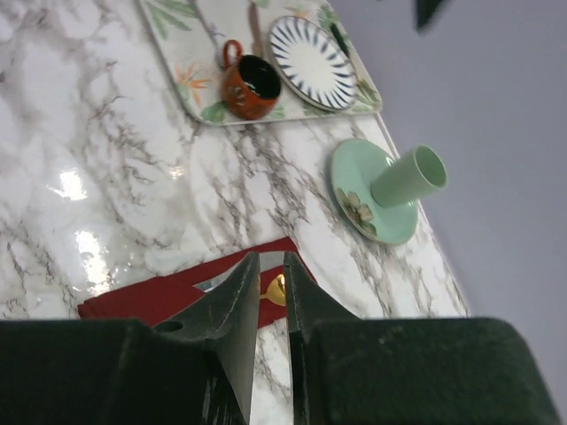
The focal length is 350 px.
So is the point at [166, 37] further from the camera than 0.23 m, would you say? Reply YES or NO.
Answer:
YES
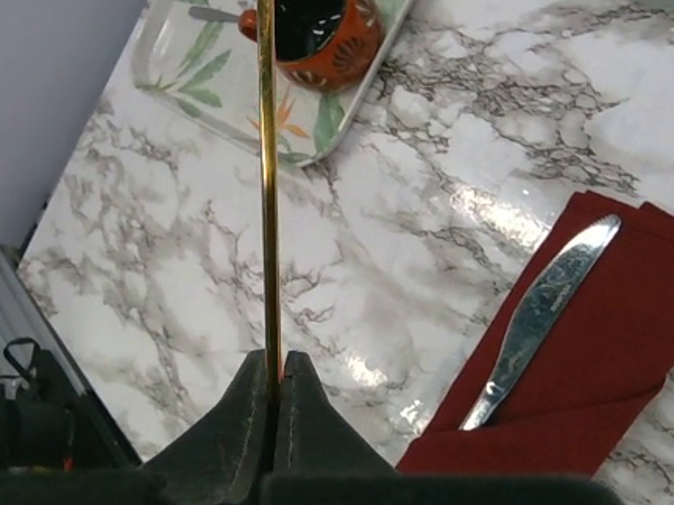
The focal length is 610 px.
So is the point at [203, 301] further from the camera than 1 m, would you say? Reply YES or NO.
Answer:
NO
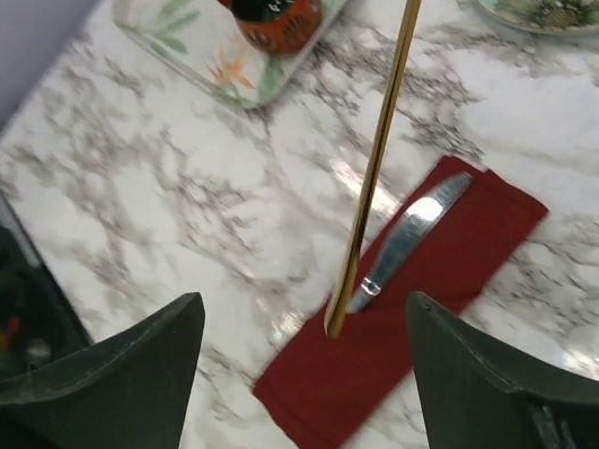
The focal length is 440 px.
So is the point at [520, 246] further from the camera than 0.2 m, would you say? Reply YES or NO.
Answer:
YES
